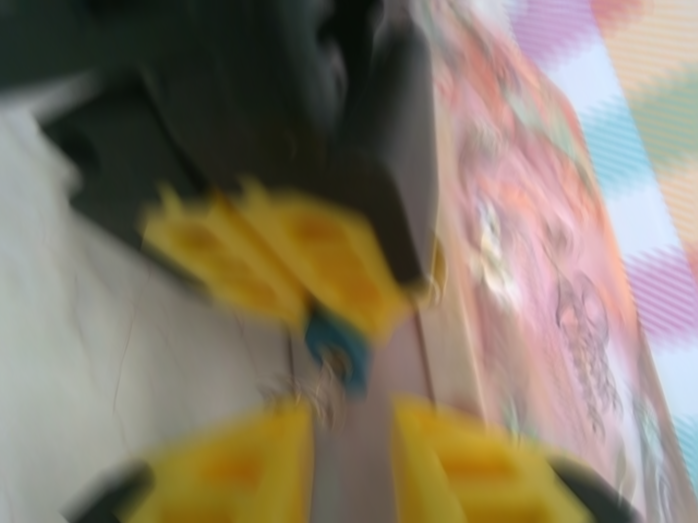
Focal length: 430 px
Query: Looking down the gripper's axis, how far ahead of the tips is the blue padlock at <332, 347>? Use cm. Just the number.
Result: 1.4
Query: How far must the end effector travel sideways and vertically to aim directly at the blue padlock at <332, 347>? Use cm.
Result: left: 0.4 and up: 1.0
